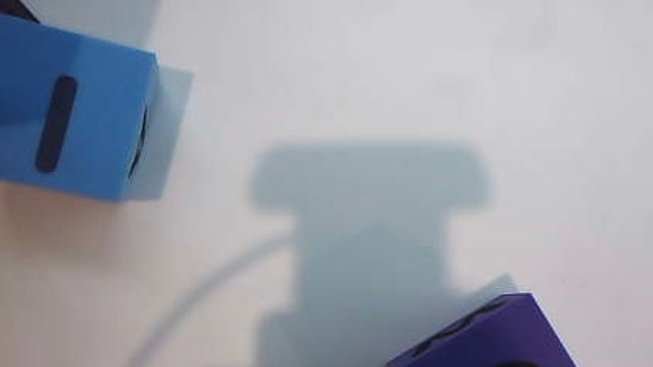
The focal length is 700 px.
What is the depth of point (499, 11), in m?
0.284
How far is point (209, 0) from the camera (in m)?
0.287
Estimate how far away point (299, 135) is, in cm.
27.6
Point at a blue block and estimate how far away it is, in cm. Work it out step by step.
Pixel: (58, 101)
Opposite edges: (37, 185), (76, 34)
Apparent span = √((76 − 37)² + (185 − 34)²) = 156 px
Physical span ≈ 4.9 cm
Depth = focal length × physical span ÷ apparent span = 700 × 4.9 ÷ 156 = 22.0 cm
